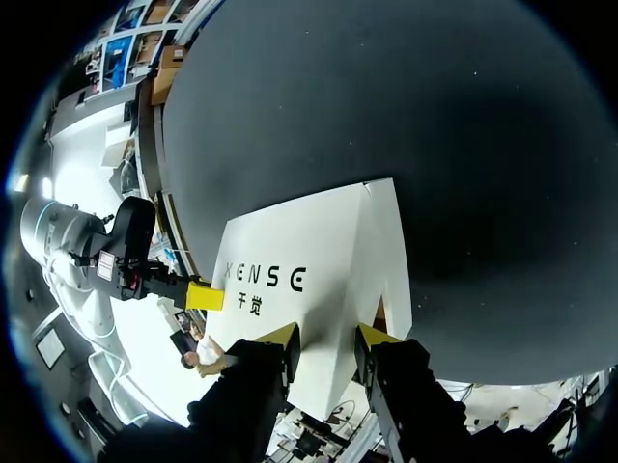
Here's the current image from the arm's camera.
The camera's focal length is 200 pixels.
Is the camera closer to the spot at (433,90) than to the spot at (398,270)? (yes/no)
Yes.
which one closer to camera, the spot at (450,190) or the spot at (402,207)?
The spot at (450,190).
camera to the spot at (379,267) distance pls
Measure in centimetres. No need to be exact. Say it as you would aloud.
Thirteen centimetres.
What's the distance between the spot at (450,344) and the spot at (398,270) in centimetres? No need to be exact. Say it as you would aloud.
Ten centimetres.
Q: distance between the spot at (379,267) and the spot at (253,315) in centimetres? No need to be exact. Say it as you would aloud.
Twelve centimetres.
